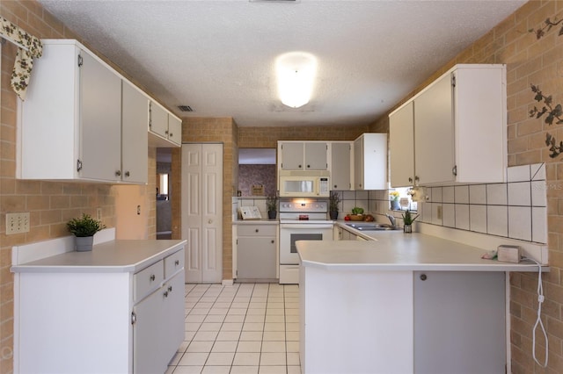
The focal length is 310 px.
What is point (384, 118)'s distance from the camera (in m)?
4.16

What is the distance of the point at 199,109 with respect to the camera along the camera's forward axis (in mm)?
3936

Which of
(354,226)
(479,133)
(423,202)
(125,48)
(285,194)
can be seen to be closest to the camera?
(479,133)

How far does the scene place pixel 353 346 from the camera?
1.85 meters

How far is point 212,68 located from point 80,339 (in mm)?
2139

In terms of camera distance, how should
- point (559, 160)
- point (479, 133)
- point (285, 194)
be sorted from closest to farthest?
point (559, 160) → point (479, 133) → point (285, 194)

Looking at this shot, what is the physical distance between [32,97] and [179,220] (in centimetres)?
295

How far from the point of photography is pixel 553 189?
1.59 meters

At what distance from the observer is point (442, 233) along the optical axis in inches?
103

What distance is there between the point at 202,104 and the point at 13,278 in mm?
2586

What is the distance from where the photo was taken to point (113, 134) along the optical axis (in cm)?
201

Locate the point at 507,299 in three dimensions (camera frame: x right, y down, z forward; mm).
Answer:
(1353, 678, 1860)

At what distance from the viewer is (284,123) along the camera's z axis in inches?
185

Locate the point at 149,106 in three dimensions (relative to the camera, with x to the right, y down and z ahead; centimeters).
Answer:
(-109, -66, 255)

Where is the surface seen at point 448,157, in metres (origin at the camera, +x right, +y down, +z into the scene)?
(1.06, -0.19, 1.97)

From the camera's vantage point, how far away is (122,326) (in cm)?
164

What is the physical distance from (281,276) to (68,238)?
2.83 meters

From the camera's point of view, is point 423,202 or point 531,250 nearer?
point 531,250

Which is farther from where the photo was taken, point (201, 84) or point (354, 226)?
point (354, 226)

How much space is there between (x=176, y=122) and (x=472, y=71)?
8.64ft

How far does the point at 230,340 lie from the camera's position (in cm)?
270

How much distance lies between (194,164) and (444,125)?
3.35m
